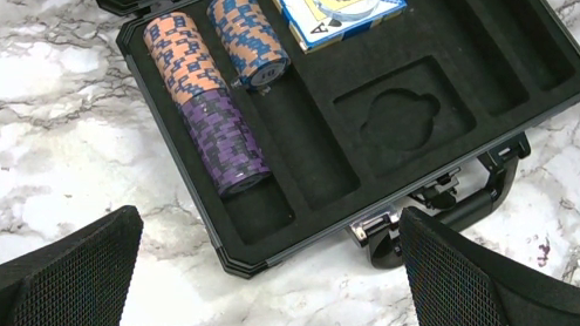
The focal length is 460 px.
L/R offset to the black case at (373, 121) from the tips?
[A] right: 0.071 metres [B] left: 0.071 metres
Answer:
A
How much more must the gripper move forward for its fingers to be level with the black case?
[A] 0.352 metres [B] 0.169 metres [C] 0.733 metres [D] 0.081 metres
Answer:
B
